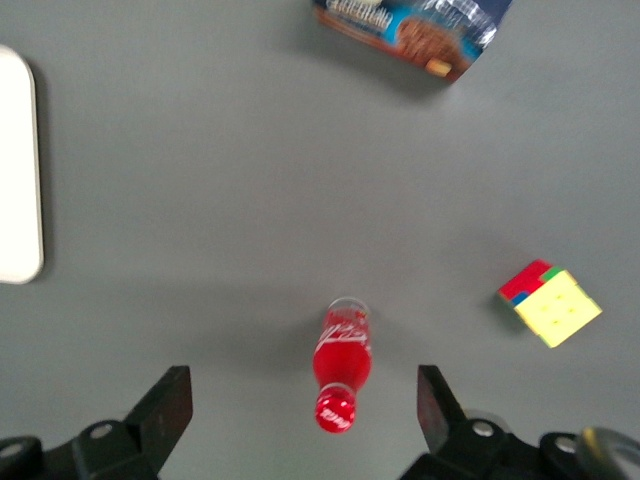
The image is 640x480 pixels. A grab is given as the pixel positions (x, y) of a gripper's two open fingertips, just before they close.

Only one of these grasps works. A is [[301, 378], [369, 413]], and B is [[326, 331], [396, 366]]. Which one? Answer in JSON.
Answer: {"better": "A", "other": "misses"}

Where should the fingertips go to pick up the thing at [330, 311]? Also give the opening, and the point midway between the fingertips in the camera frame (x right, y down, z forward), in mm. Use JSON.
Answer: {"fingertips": [[291, 402], [379, 371]], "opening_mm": 75, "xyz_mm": [8, 115, 300]}

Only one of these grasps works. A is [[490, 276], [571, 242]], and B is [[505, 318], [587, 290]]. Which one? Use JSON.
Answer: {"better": "B", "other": "slips"}

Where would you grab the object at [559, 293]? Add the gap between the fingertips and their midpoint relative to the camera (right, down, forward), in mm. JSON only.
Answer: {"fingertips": [[511, 324], [573, 275]], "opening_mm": 81, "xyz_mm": [230, 63, 403]}

